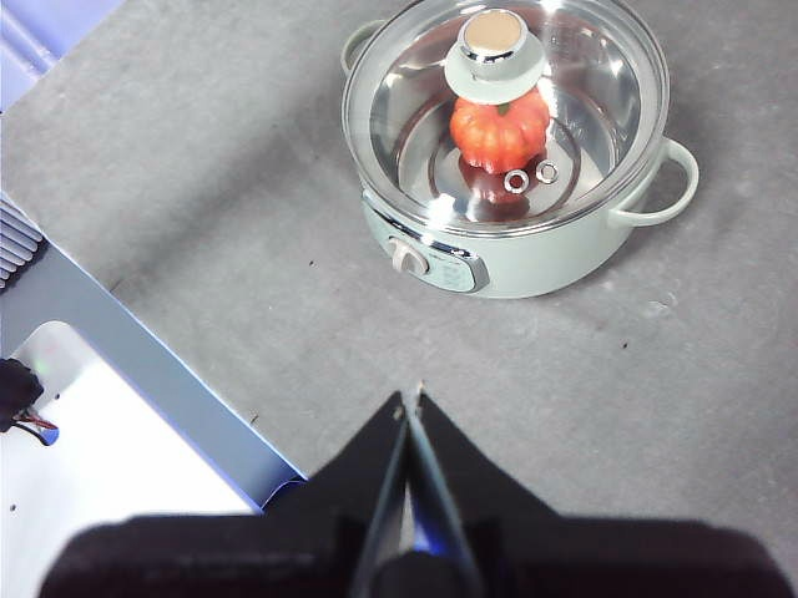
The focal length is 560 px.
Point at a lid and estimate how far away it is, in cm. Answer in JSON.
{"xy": [587, 89], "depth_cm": 47.1}
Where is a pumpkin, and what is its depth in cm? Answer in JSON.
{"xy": [499, 125], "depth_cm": 44.4}
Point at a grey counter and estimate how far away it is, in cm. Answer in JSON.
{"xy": [226, 226], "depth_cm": 59.1}
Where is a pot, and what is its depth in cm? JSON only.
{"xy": [518, 187], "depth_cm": 48.6}
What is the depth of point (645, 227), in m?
0.51
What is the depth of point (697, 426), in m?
0.44
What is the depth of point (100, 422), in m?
0.53
